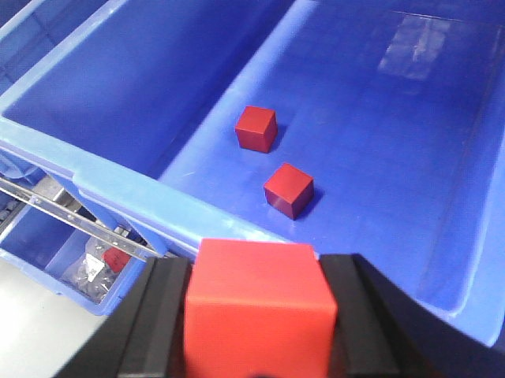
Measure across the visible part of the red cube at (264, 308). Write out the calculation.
True span ≈ 3.3 cm
Edges: (185, 308), (337, 308)
Span in pixels = 337 - 185 = 152 px
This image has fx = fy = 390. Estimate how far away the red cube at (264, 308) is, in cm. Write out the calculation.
Depth = focal length · true span / span in pixels = 390 · 3.3 / 152 = 8.5 cm
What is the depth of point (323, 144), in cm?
43.9
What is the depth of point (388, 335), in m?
0.08
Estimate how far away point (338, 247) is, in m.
0.37
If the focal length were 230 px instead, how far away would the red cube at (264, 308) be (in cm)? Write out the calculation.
Depth = focal length · true span / span in pixels = 230 · 3.3 / 152 = 5.0 cm
